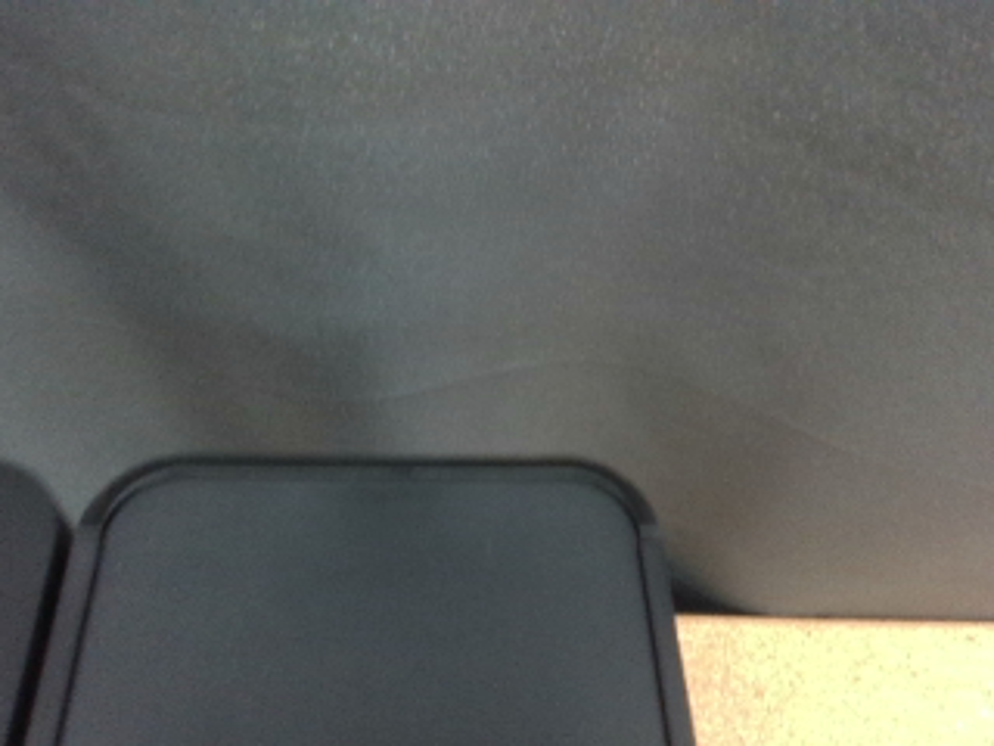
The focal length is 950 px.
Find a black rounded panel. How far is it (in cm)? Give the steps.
Pixel: (358, 607)
Edges: (60, 601), (672, 601)
Span in the image = 672 − 60 = 612 px
Real span ≈ 11.9 cm
Distance from the camera = focal length × real span ÷ span in the image = 950 × 11.9 ÷ 612 = 18.5 cm
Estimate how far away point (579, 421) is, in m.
0.39
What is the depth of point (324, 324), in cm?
32.1
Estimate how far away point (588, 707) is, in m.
0.18
